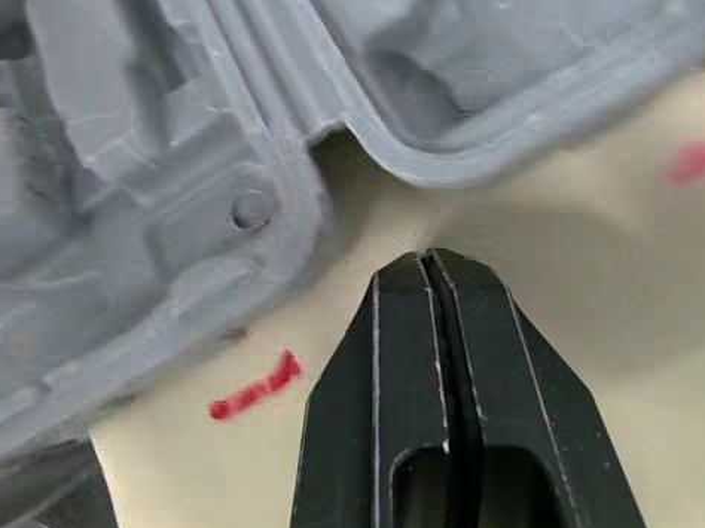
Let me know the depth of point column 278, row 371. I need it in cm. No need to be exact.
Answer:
Roughly 11 cm.
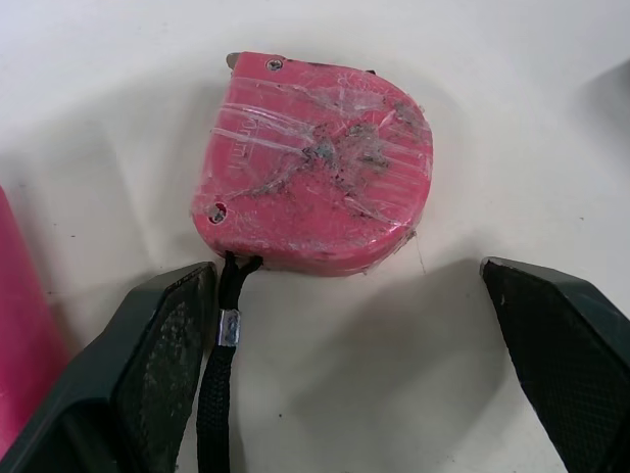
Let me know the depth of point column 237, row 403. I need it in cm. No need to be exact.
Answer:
Roughly 9 cm.
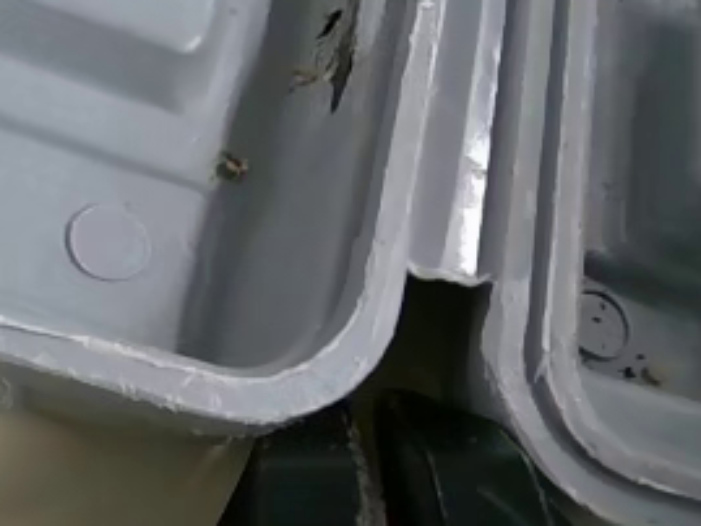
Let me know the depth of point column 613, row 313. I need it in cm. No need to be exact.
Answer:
Roughly 12 cm.
